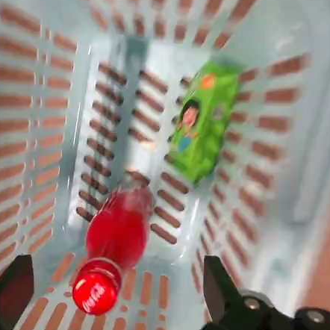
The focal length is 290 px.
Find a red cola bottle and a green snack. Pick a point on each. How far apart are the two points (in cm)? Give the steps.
Red cola bottle: pixel (117, 233), depth ≈ 20.1 cm
Green snack: pixel (202, 122), depth ≈ 27.8 cm
Gap across the image ≈ 11.6 cm
Depth gap = 27.8 - 20.1 = 7.7 cm
Distance = √(gap across the image² + depth gap²) = √(11.6² + 7.7²) = 13.9 cm
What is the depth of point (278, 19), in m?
0.18
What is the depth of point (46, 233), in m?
0.33
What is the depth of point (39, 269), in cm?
30.5
